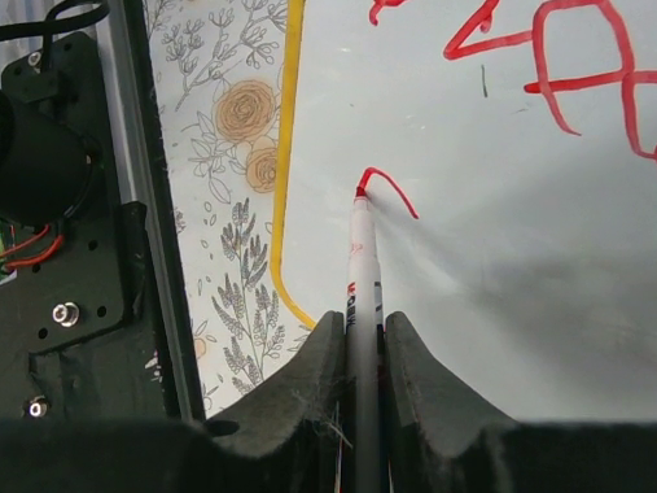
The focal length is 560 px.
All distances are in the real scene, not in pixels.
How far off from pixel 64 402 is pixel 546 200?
0.29 metres

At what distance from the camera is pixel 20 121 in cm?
29.7

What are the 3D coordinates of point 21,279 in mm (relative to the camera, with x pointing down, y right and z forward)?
(20, -181, 343)

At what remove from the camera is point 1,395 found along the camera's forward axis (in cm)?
33.2

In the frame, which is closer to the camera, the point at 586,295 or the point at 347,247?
the point at 586,295

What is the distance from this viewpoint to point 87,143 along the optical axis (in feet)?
1.13

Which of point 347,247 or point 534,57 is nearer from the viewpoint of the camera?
point 534,57

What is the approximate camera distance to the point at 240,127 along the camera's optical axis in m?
0.33

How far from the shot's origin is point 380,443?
10.3 cm

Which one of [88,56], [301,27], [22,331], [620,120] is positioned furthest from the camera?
[88,56]

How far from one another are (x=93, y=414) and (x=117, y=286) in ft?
0.23

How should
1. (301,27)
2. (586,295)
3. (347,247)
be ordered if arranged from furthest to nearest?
(347,247) > (301,27) > (586,295)

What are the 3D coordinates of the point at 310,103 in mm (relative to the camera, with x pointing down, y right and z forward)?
(-47, -6, 185)

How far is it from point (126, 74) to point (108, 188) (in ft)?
0.27

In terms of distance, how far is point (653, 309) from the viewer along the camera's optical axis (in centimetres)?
13.3

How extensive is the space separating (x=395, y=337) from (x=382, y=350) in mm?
12

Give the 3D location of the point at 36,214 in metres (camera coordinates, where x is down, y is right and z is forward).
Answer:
(-0.018, -0.162, 0.325)

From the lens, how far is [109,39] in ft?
1.24

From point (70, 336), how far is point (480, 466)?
326 mm

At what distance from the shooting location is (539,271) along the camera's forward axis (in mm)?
153

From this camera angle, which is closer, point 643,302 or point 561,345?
point 643,302

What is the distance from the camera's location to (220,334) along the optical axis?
0.30m

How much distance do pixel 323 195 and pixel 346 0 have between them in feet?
0.23
